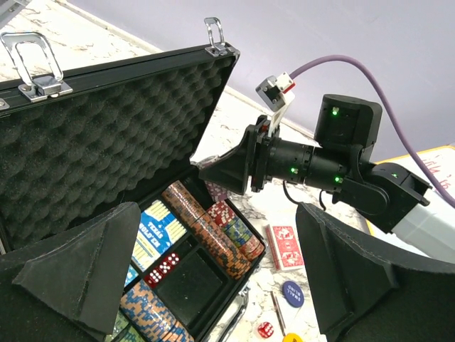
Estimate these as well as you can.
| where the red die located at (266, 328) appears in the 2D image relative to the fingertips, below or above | below |
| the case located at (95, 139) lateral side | left |
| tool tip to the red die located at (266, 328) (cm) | 36.4 |
